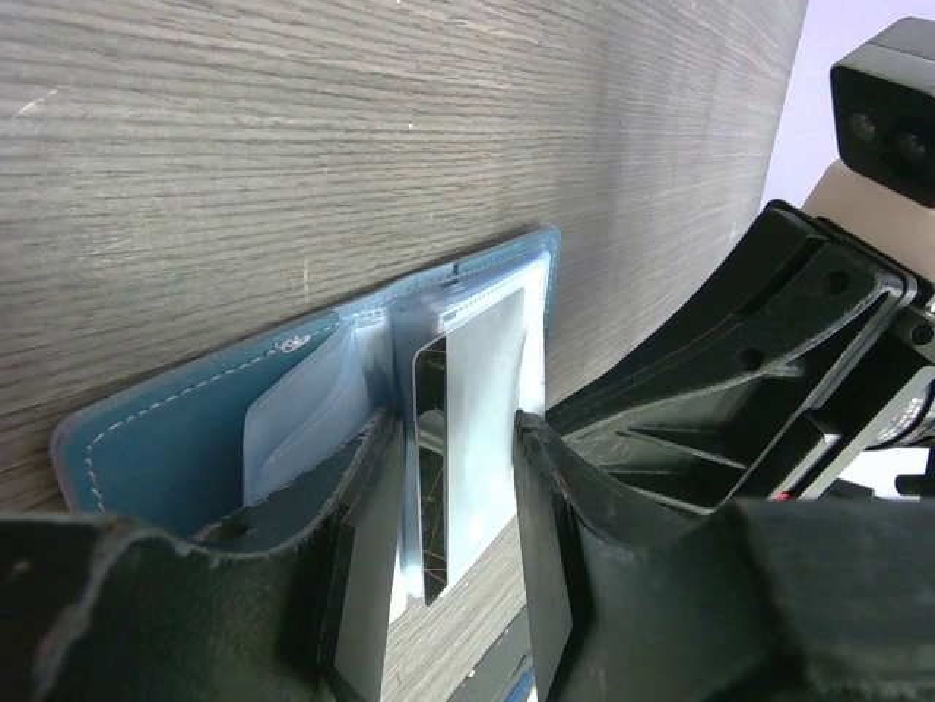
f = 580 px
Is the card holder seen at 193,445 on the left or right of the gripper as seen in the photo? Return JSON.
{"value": "left"}
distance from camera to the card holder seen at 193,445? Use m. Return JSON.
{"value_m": 0.11}
